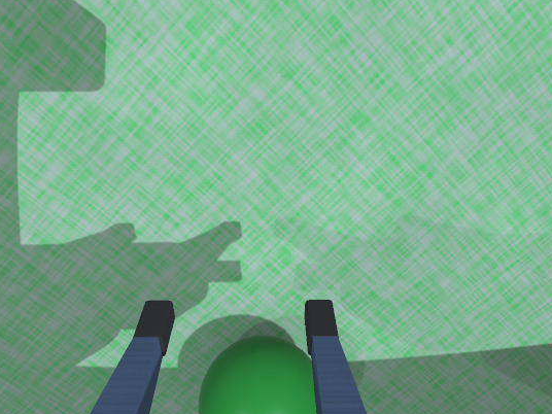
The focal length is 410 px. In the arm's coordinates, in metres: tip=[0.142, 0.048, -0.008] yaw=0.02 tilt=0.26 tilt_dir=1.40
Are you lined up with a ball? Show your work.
Ball: pixel (260, 401)
Spot straight below the gripper: (242, 227)
Gap right in the picture ≈ 0.008 m
Gap up in the picture ≈ -0.063 m
Picture right, in the arm's axes = (cos(yaw), sin(yaw)) = (cos(0.02), sin(0.02)) = (1.000, 0.020)
Picture up, in the arm's axes = (-sin(yaw), cos(yaw)) = (-0.020, 1.000)
Move = gap right * picture right + gap up * picture up = 0.008 * (1.000, 0.020) + (-0.063) * (-0.020, 1.000) = (0.009, -0.063) m
Target = tip + move = (0.142, 0.048) + (0.009, -0.063) = (0.151, -0.015) m
Length of the move = sqrt(0.009^2 + (-0.063)^2) = 0.064 m
Lined up (within 0.02 m)? 0.064 >= 0.02, so no
